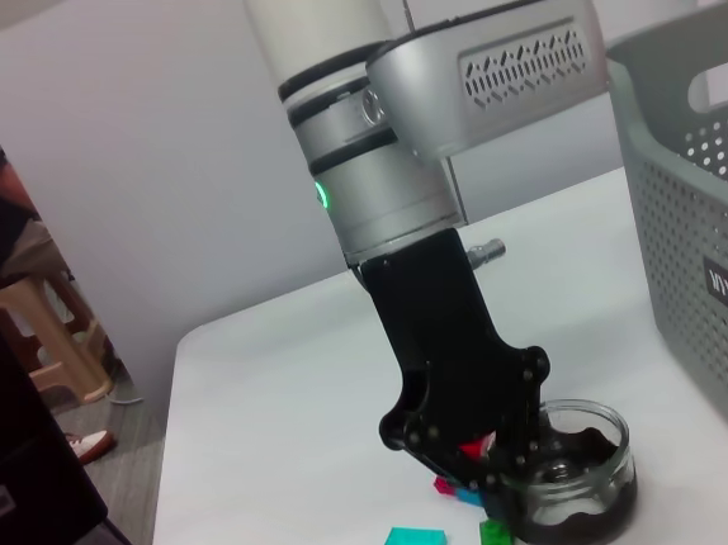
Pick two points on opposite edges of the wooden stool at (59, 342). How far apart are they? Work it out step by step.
Actual span ≈ 37.1 cm
Edges: (17, 278), (97, 399)
Span in pixels = √((97 - 17)² + (399 - 278)²) = 145 px
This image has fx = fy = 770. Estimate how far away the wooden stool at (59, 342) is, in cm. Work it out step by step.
Distance = focal length × actual span / span in pixels = 770 × 37.1 / 145 = 197.0 cm
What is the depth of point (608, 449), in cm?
39.9
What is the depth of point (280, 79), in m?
0.344
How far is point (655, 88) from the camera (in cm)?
48.9
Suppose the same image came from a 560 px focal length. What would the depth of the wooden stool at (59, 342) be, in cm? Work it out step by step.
Distance = focal length × actual span / span in pixels = 560 × 37.1 / 145 = 143.3 cm
